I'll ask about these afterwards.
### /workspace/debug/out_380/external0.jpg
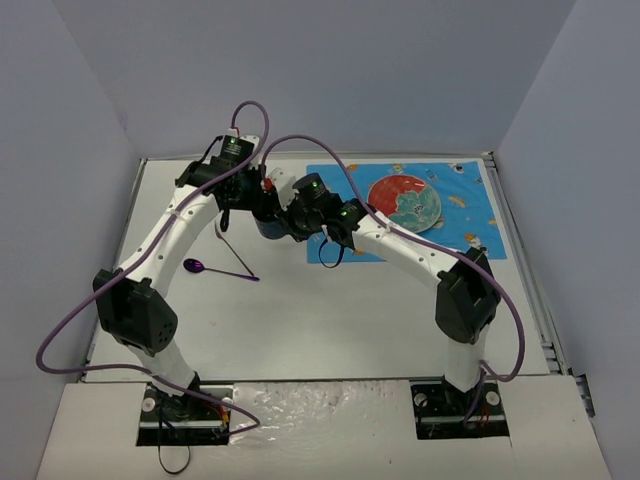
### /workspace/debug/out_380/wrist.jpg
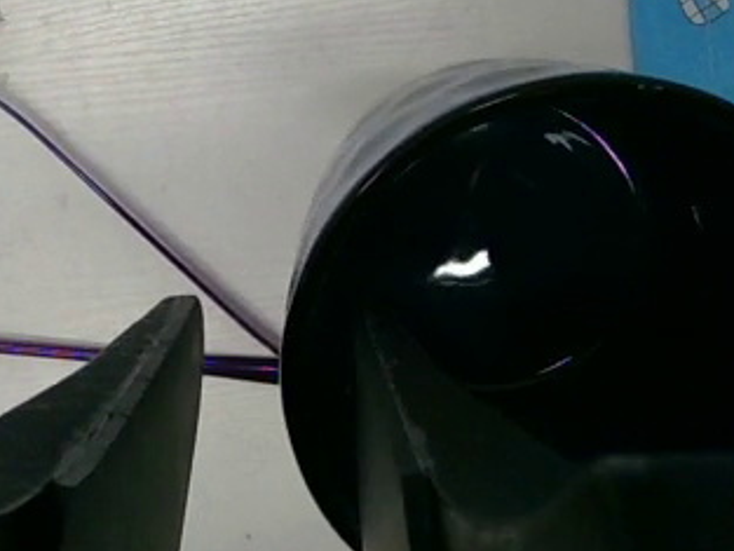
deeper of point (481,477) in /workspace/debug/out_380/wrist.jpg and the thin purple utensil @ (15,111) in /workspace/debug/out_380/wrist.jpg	The thin purple utensil @ (15,111) in /workspace/debug/out_380/wrist.jpg.
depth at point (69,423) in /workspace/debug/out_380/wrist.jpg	9.0 centimeters.
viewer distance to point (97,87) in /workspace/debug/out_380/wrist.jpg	32.8 centimeters.
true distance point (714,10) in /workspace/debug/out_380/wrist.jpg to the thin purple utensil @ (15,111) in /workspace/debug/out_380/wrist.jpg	25.9 centimeters.
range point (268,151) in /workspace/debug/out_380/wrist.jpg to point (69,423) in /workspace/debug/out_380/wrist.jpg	25.7 centimeters.
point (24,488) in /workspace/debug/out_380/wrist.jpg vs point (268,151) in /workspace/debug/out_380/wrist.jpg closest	Point (24,488) in /workspace/debug/out_380/wrist.jpg.
